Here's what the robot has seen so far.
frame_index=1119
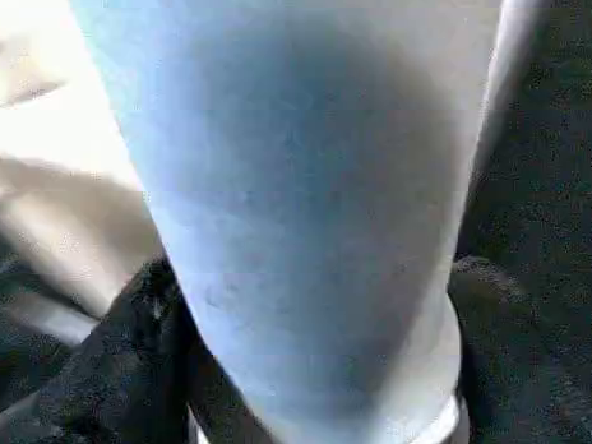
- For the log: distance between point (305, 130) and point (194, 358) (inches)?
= 2.1
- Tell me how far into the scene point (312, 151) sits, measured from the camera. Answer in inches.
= 1.8
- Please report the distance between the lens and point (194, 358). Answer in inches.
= 3.4
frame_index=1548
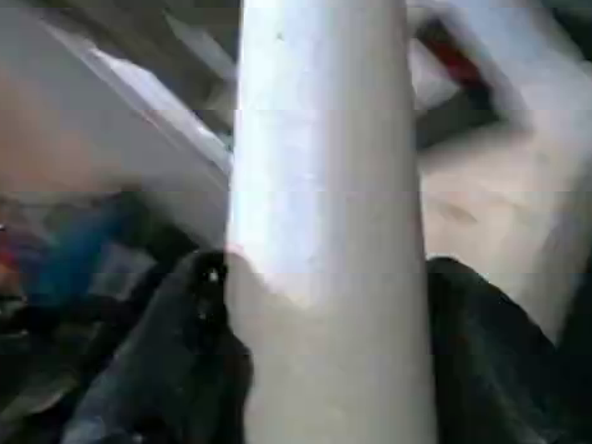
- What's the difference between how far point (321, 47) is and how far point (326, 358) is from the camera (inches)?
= 0.8
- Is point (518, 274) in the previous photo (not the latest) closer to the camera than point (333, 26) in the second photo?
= Nope.
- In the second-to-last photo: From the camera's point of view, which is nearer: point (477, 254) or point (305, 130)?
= point (305, 130)
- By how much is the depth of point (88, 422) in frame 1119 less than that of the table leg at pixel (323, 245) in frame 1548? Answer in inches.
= 0.9
